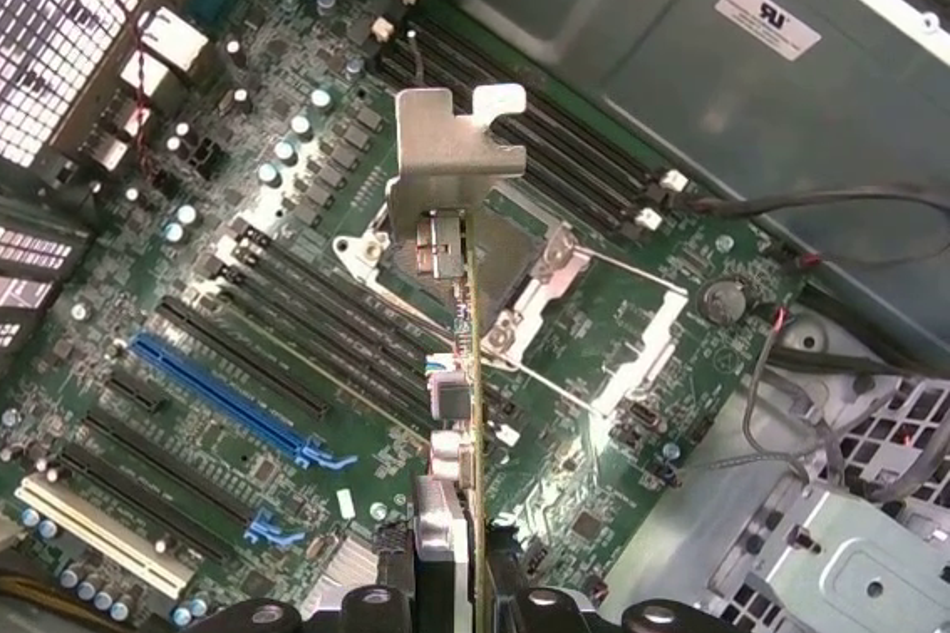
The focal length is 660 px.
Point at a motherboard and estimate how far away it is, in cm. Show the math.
Location: (203, 439)
Edge pixels: (94, 195), (636, 529)
Apparent span = sqrt((636 - 94)^2 + (529 - 195)^2) = 637 px
Real span ≈ 29.4 cm
Distance from the camera = focal length * real span / apparent span = 660 * 29.4 / 637 = 30.5 cm
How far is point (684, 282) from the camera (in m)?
0.308
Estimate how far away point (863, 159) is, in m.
0.225
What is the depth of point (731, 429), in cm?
31.6
